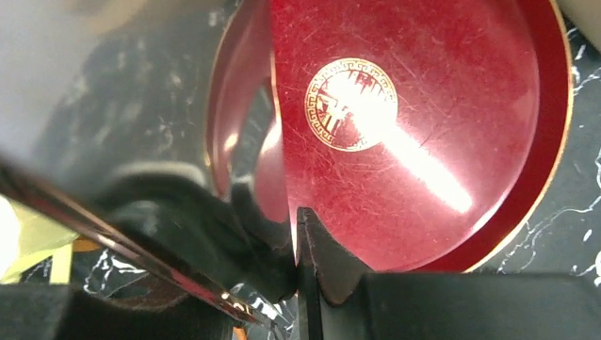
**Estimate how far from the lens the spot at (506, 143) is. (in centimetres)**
The depth is 31.2 centimetres.

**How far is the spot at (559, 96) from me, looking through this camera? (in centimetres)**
28.9 centimetres or so.

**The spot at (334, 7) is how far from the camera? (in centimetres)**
The depth is 30.4 centimetres.

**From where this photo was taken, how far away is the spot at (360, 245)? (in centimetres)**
Around 32.8 centimetres.

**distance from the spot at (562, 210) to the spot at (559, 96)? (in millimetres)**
Straight line: 91 millimetres.

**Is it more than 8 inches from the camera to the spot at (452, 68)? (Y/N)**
Y.

